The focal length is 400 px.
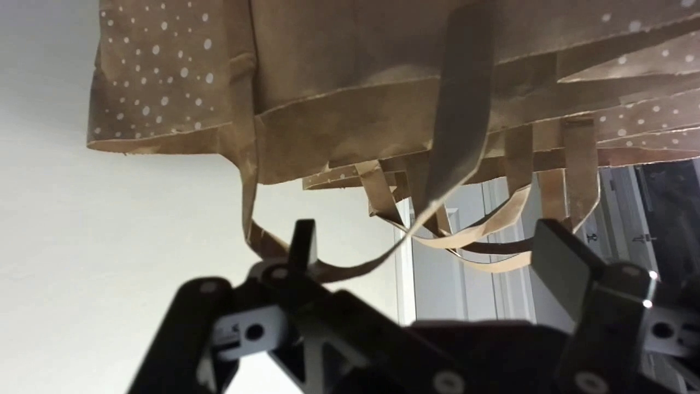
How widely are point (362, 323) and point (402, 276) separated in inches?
33.38

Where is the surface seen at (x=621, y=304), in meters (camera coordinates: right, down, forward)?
(0.063, 0.025, 0.094)

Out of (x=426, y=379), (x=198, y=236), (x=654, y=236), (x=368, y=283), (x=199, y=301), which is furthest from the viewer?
(x=654, y=236)

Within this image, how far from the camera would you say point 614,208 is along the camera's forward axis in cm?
333.8

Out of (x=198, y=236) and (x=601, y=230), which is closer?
(x=198, y=236)

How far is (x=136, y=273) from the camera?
20.19 inches

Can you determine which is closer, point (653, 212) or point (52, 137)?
point (52, 137)

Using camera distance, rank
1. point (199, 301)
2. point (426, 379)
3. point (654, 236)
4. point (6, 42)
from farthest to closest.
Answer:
point (654, 236) > point (6, 42) > point (199, 301) > point (426, 379)

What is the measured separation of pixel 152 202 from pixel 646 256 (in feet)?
11.44

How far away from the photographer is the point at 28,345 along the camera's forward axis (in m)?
0.42

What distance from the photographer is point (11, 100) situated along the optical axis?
443mm

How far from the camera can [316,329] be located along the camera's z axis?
3.61 inches

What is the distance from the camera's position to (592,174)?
25.2 centimetres

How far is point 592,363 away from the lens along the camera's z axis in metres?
0.07

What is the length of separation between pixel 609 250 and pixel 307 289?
3.79 m

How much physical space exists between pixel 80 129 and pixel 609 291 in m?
0.57

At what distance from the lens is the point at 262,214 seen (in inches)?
26.64

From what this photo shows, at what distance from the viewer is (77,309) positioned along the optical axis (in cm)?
45.8

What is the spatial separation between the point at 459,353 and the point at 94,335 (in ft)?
1.68

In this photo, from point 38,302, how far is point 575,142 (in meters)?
0.53

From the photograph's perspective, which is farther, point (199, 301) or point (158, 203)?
point (158, 203)

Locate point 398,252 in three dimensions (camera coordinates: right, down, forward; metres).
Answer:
(0.109, 0.128, 0.945)

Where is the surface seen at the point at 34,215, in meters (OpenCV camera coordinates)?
(-0.350, 0.019, 0.441)
